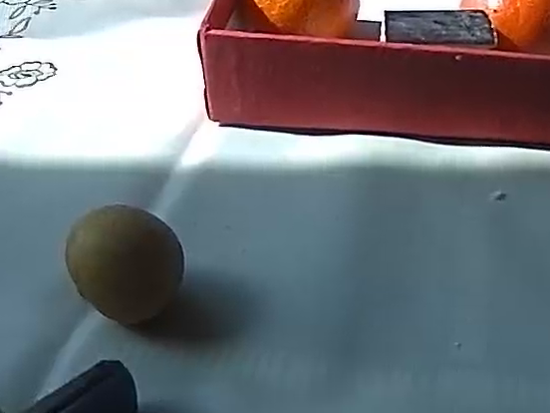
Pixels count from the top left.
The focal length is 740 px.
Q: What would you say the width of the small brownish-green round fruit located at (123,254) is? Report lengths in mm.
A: Maybe 29 mm.
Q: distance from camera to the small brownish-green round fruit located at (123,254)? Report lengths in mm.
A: Maybe 160 mm.
